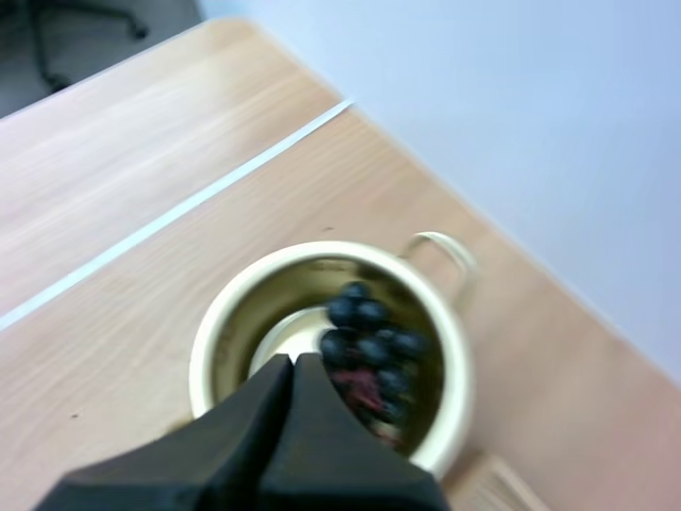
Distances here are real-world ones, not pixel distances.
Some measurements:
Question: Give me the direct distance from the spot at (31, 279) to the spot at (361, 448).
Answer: approx. 428 mm

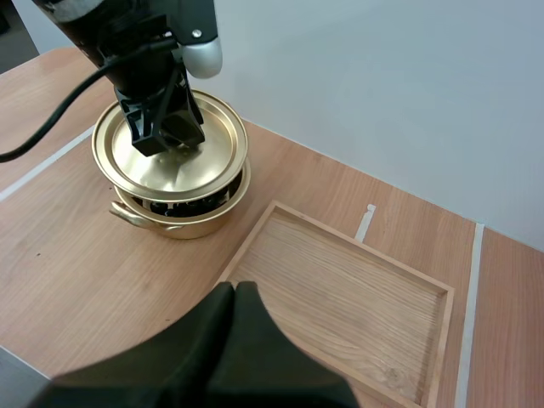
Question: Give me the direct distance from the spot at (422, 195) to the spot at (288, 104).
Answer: approx. 258 mm

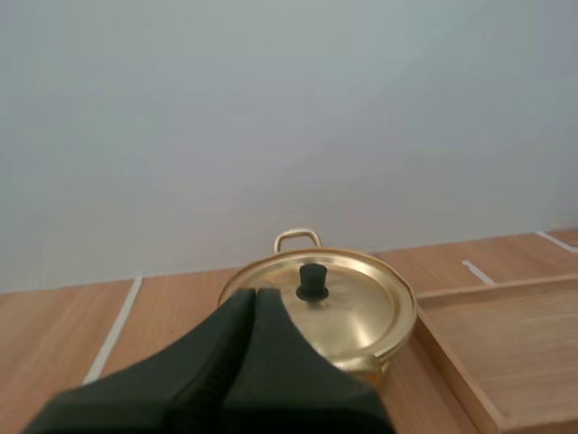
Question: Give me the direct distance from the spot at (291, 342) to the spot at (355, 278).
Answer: approx. 242 mm

